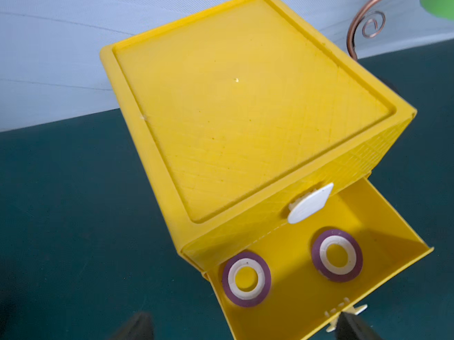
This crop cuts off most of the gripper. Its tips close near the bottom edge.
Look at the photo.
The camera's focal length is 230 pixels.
To grasp the purple roll at (341,275), the jaws have to slide right.
To be level with the purple roll at (341,275), the gripper must still advance 12 centimeters.
